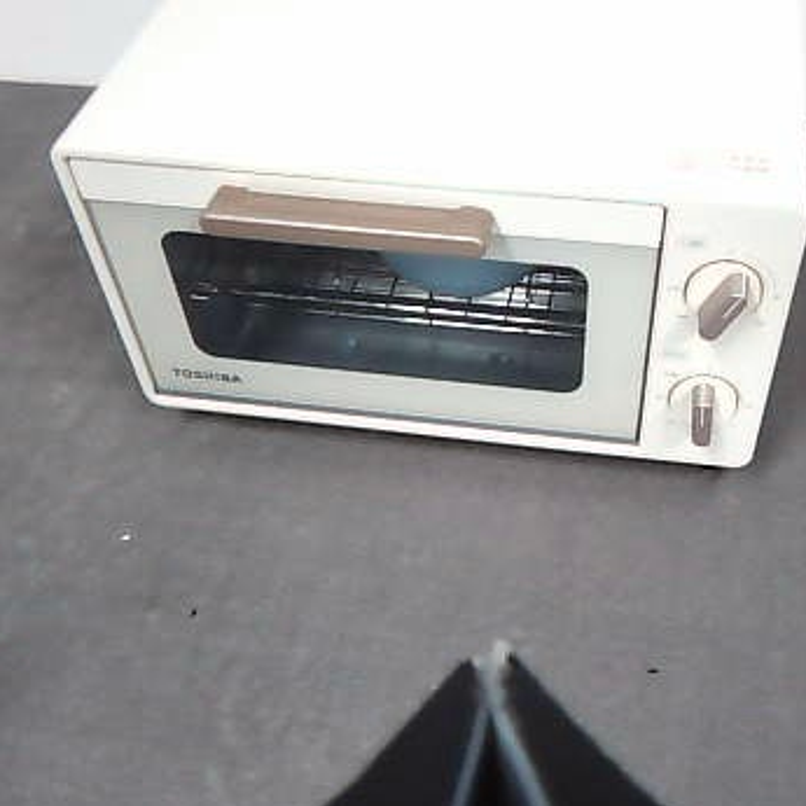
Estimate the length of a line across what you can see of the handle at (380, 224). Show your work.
Actual size ≈ 13.2 cm
Endpoints: (207, 209), (491, 234)
Size in the image = √((491 - 207)² + (234 - 209)²) = 285 px
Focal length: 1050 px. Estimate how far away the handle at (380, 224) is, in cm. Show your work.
Distance from the camera = focal length × actual size / size in the image = 1050 × 13.2 / 285 = 48.6 cm
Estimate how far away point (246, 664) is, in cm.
54.6
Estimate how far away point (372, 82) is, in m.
0.533
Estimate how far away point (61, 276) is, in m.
0.746
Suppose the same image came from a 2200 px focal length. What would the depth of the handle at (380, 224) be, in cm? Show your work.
Distance from the camera = focal length × actual size / size in the image = 2200 × 13.2 / 285 = 101.9 cm
